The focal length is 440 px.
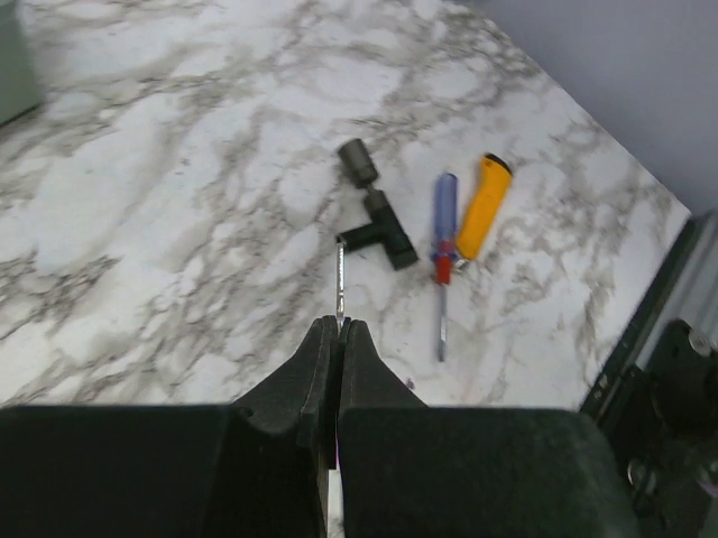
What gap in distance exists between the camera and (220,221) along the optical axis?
37.8 centimetres

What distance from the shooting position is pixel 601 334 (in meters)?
0.460

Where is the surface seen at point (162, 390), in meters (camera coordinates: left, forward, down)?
(0.147, 0.320, 0.085)

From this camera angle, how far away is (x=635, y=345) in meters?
0.471

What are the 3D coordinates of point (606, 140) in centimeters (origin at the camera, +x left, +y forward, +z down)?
(-32.2, 57.6, -17.7)

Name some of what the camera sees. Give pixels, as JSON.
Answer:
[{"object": "key", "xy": [340, 280]}]

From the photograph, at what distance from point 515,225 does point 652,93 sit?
274 millimetres

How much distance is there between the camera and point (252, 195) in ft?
1.299

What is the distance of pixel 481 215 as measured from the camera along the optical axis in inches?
17.43

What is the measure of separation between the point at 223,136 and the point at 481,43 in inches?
14.57

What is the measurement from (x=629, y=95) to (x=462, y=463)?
0.676 metres

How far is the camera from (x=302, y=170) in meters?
0.420

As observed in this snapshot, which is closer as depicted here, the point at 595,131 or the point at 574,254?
the point at 574,254

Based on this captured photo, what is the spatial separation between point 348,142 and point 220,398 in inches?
9.72

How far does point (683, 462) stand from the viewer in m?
0.421

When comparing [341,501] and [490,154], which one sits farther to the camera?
[490,154]

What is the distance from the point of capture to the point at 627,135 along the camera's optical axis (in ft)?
1.927

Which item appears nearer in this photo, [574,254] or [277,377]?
[277,377]
